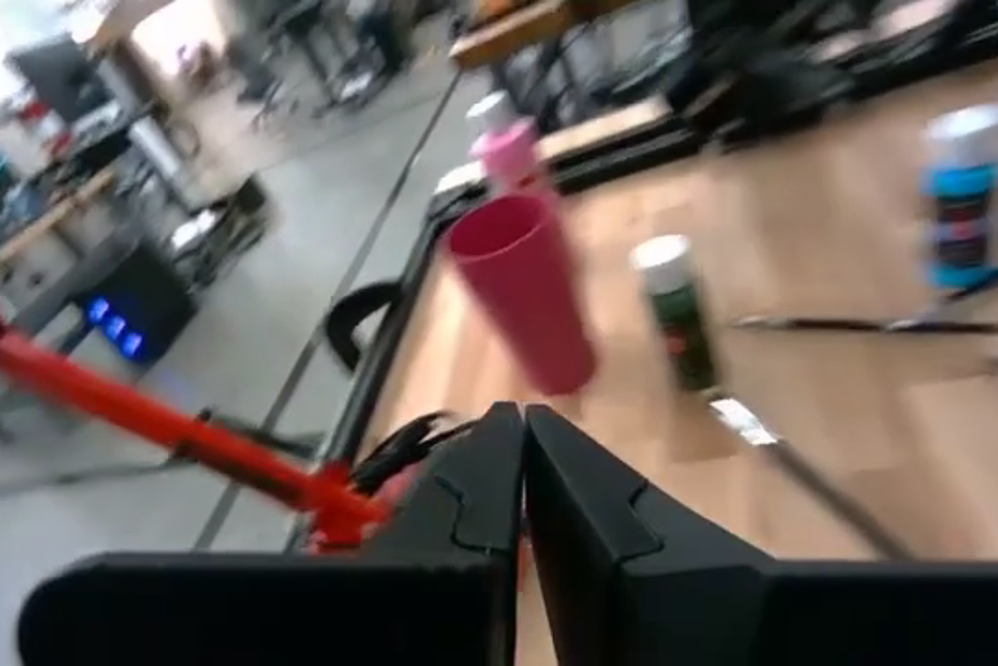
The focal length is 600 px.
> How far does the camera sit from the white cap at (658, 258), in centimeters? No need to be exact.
roughly 33 centimeters
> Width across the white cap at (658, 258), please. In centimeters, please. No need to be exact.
roughly 3 centimeters
